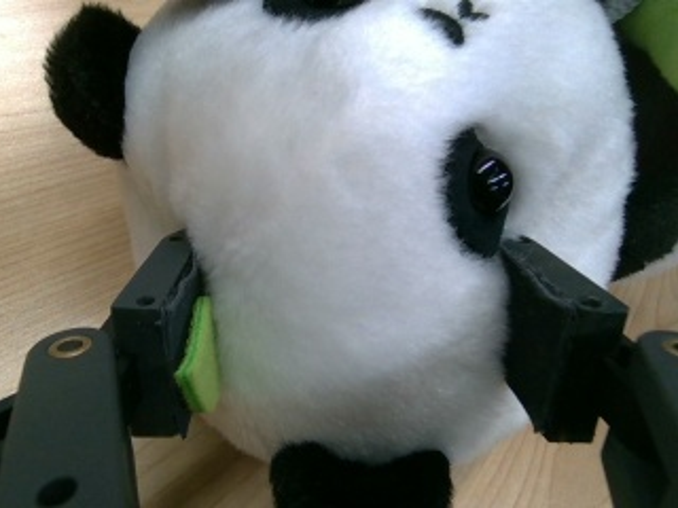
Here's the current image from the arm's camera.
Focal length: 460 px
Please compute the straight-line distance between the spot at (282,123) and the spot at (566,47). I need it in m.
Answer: 0.059 m.
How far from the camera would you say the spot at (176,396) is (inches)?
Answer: 2.9 in.
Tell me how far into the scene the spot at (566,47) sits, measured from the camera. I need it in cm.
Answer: 9.6 cm.
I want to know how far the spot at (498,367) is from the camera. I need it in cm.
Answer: 8.6 cm.
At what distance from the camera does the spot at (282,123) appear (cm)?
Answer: 8.5 cm.
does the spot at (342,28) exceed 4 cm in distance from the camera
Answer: Yes.
